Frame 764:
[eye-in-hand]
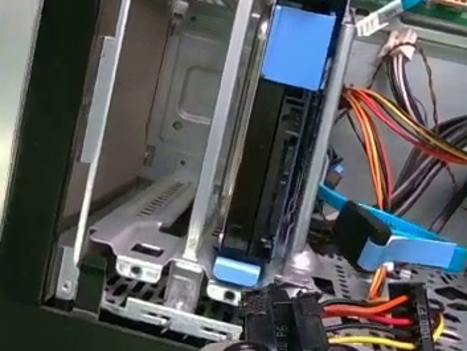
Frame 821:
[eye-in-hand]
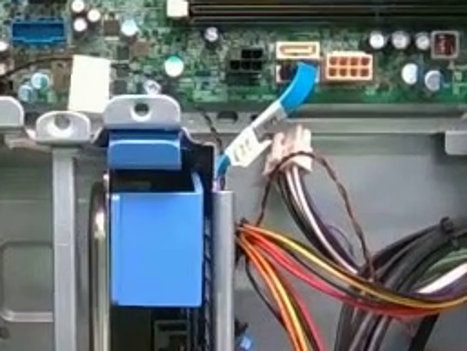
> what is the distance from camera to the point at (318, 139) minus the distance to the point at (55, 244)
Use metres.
0.157 metres
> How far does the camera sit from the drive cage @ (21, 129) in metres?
0.161 metres
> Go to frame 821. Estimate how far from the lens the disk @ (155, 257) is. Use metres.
0.163 metres
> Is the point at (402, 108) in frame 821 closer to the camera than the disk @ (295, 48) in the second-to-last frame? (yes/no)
no
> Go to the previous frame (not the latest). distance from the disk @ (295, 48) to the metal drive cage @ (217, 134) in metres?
0.042 metres
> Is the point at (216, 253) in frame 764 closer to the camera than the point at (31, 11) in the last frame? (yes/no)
yes
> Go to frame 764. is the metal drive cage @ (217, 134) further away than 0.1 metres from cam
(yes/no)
yes
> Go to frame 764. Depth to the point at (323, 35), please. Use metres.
0.178 metres
